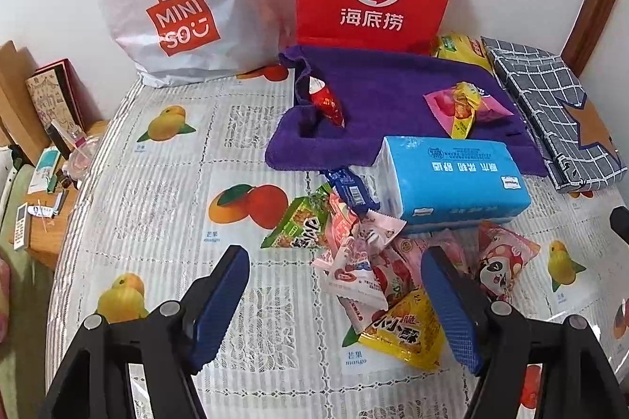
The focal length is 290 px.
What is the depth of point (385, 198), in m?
0.281
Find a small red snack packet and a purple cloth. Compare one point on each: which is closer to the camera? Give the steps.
Small red snack packet: at (325, 101), depth ≈ 32.9 cm
Purple cloth: at (380, 88), depth ≈ 41.9 cm
Compare the depths: 32.9 < 41.9
Closer: small red snack packet
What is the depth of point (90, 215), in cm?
24.8
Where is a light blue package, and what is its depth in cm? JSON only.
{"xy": [435, 182], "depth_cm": 25.2}
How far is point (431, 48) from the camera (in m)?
0.437
